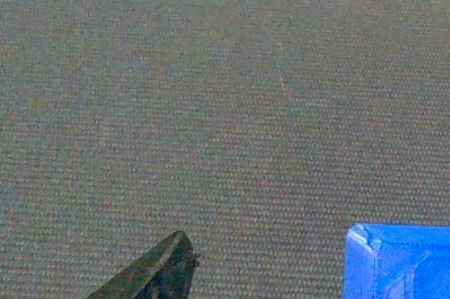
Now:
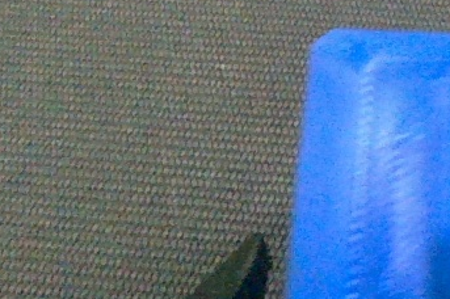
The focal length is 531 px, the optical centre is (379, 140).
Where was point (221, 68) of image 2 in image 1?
[256, 208]
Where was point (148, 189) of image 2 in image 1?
[208, 298]
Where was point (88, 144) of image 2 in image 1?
hidden
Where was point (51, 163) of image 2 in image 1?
hidden
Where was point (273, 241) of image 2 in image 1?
out of view
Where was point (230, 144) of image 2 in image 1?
[265, 264]
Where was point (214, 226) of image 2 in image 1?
out of view
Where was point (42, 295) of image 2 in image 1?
out of view
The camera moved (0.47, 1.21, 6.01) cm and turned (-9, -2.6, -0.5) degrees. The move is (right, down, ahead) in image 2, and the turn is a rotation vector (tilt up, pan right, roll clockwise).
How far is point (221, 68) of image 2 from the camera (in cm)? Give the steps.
In image 1: (256, 208)
Lens distortion: small
With the camera's turn undone = (256, 208) rotated by (9, 2.6, 0.5) degrees = (282, 123)
Shift in x = 282 - 221 = 61 px
Pixels from centre = 282 - 379 = -97 px
Depth = (focal length * move right - pixels from centre * move ahead) / shift = (531 * 0.47 - (-97) * 6.01) / 61 = (249.57 - (-582.97)) / 61 = 832.54 / 61 = 13.6 cm
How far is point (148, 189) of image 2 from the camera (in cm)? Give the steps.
In image 1: (208, 298)
Lens distortion: small
With the camera's turn undone = (208, 298) rotated by (9, 2.6, 0.5) degrees = (238, 208)
Shift in x = 238 - 148 = 90 px
Pixels from centre = 238 - 379 = -141 px
Depth = (focal length * move right - pixels from centre * move ahead) / shift = (531 * 0.47 - (-141) * 6.01) / 90 = (249.57 - (-847.41)) / 90 = 1096.98 / 90 = 12.2 cm
